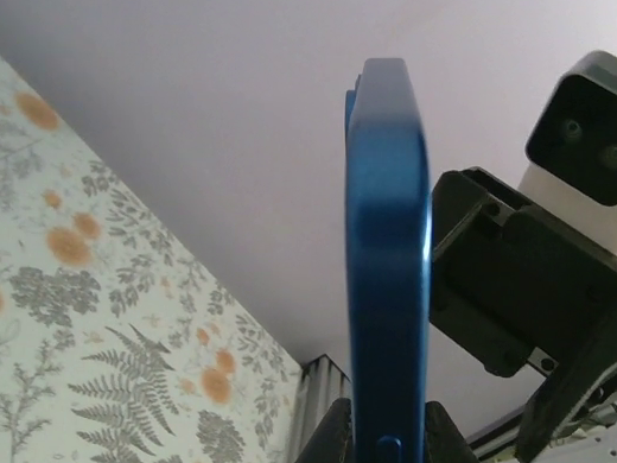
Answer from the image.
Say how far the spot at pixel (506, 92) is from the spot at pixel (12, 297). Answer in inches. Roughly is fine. 22 in
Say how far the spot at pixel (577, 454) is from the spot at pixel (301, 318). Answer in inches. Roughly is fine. 16 in
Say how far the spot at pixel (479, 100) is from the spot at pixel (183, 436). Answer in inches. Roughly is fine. 19 in
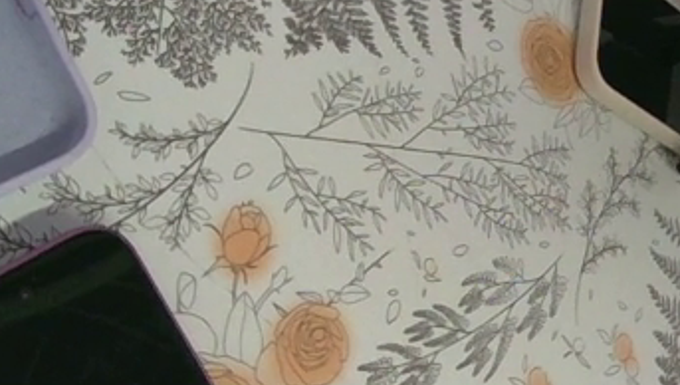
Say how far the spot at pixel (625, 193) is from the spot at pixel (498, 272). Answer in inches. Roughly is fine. 4 in
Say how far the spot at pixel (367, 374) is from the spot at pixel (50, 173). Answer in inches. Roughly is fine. 5 in
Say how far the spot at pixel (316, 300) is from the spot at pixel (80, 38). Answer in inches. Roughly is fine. 4 in
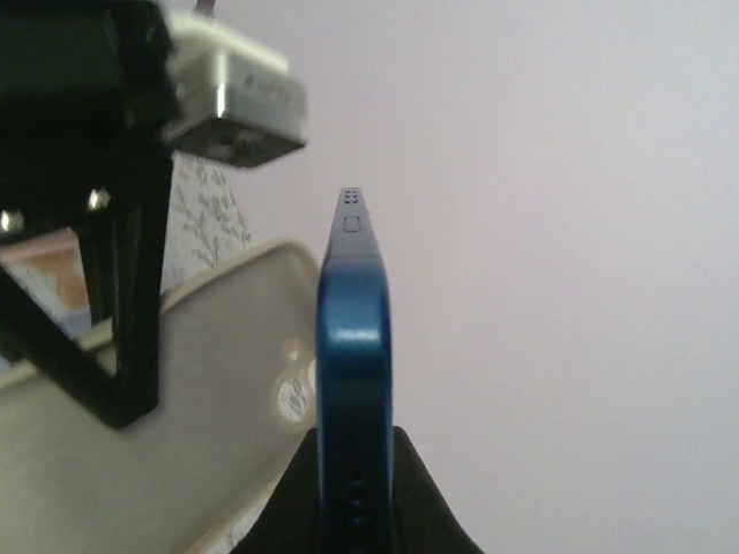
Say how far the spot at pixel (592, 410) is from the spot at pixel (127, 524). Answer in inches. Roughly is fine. 19 in
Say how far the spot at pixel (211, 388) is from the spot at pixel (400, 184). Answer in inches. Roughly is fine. 17 in
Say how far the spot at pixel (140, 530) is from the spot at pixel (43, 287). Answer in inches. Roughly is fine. 12 in
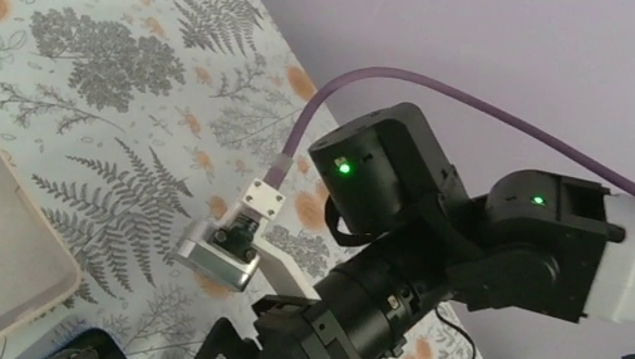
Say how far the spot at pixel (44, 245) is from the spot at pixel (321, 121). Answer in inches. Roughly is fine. 14 in
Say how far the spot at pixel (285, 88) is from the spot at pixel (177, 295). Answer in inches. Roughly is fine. 12 in
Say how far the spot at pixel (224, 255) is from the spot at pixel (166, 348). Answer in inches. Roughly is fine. 4 in
